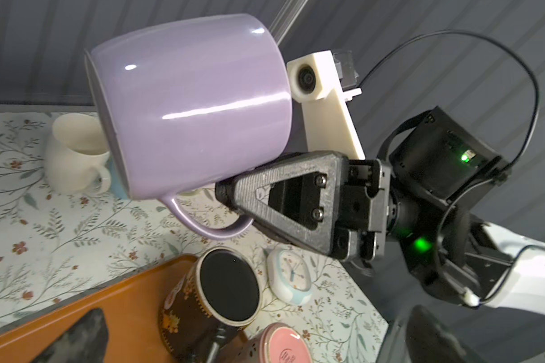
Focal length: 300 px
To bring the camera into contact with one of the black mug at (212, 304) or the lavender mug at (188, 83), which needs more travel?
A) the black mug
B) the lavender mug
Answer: A
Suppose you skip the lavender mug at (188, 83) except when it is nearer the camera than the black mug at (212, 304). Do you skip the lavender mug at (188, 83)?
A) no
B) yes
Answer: A
